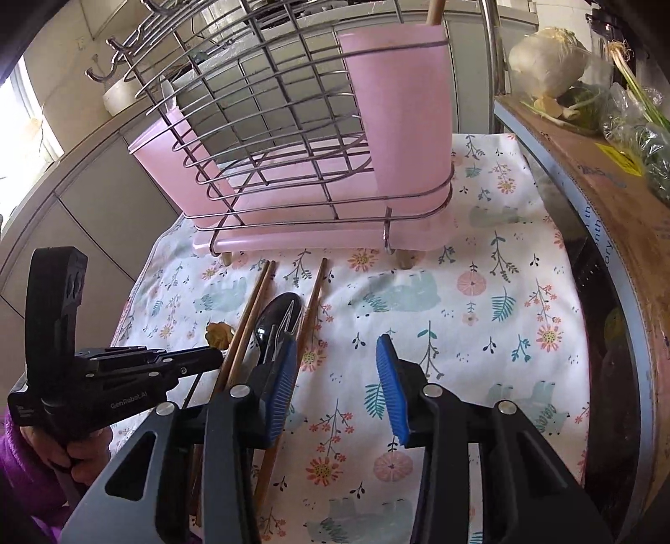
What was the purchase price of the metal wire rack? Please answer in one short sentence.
The price of the rack cannot be determined from the photo.

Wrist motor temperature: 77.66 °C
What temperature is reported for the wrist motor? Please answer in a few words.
77.66 °C

Estimate the true distance between the utensils near (280, 317) and point (436, 356).
12.1cm

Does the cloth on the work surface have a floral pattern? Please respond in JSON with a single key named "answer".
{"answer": "yes"}

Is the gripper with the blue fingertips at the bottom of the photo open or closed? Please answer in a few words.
It is open.

